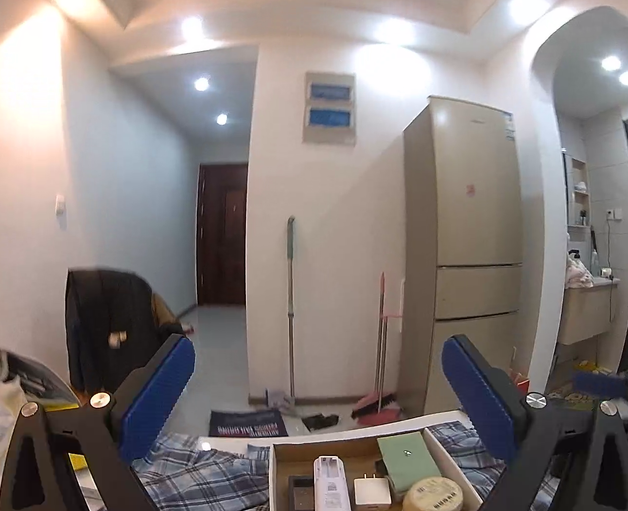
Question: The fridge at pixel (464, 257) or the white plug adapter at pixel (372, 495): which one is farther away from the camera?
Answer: It's the fridge.

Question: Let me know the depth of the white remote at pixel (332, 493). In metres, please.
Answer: Maybe 0.26 m.

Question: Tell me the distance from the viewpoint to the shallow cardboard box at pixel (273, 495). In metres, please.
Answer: That's 0.26 m.

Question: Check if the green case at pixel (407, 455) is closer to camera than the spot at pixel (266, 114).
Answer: Yep

